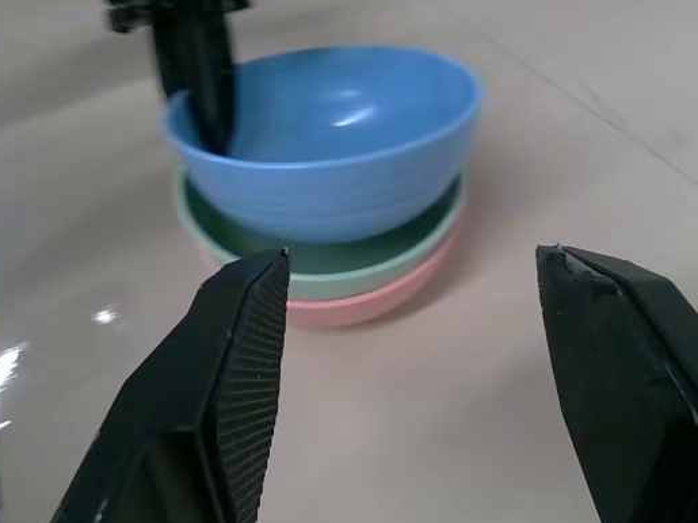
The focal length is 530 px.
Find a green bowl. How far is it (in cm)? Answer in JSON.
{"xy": [328, 273], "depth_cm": 22.6}
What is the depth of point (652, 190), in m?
0.312
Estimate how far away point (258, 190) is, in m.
0.195
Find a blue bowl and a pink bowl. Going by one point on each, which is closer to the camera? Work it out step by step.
Blue bowl: pixel (353, 137), depth ≈ 28.0 cm
Pink bowl: pixel (367, 306), depth ≈ 22.6 cm
Comparison: 22.6 < 28.0
Closer: pink bowl
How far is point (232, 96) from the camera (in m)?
0.248
